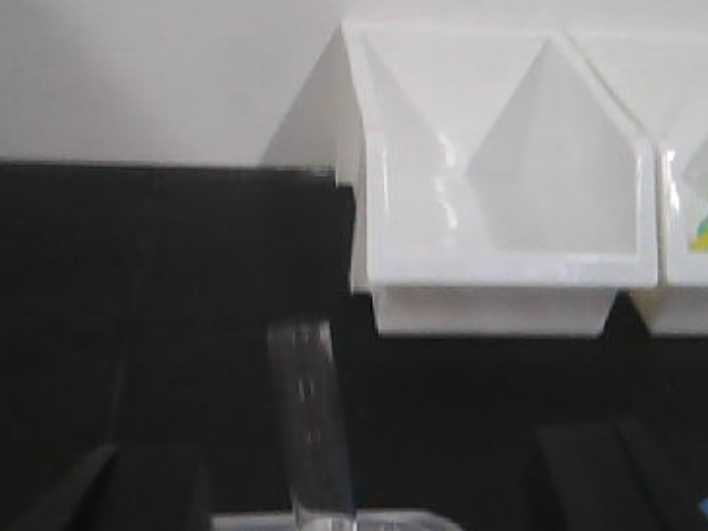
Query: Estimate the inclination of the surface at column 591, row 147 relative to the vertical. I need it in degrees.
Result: 9°
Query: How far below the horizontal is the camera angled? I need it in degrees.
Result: 33°
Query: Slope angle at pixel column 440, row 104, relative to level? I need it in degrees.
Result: 89°
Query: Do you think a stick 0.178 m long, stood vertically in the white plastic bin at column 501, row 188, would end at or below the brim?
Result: No
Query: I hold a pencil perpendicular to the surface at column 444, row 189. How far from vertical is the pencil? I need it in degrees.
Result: 3°
